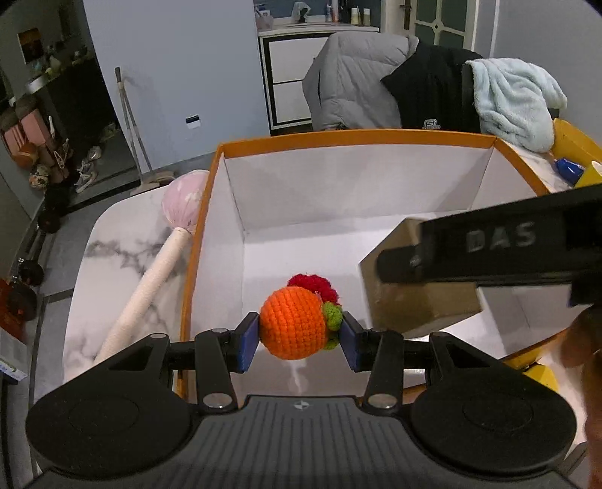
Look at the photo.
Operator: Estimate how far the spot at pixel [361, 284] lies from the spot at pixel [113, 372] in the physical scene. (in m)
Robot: 0.231 meters.
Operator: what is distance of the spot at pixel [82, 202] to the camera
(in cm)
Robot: 164.2 centimeters.
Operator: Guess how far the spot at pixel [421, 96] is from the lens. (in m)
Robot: 0.625 meters.
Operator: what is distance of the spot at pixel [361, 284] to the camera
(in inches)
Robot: 10.4 inches.
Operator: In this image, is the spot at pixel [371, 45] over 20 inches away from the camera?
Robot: Yes.
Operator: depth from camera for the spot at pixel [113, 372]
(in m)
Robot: 0.061 meters.
